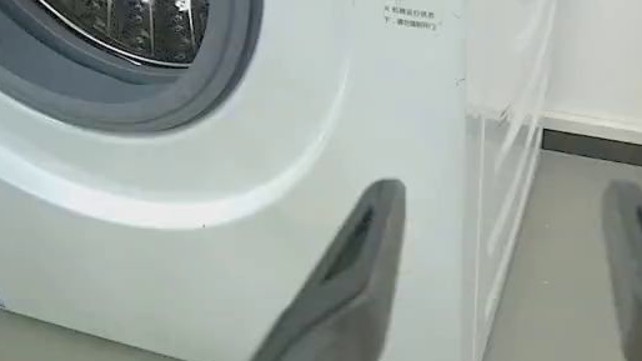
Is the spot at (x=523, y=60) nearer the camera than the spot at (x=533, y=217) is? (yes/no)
yes
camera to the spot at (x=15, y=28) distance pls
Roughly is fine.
Estimated at 59 cm.
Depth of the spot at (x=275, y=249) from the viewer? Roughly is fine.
Close to 51 cm.
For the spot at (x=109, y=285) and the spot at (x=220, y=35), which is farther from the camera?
The spot at (x=109, y=285), by depth.
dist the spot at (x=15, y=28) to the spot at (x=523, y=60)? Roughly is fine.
Best guess: 44 cm.
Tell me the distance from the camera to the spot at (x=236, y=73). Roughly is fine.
Maybe 44 cm.
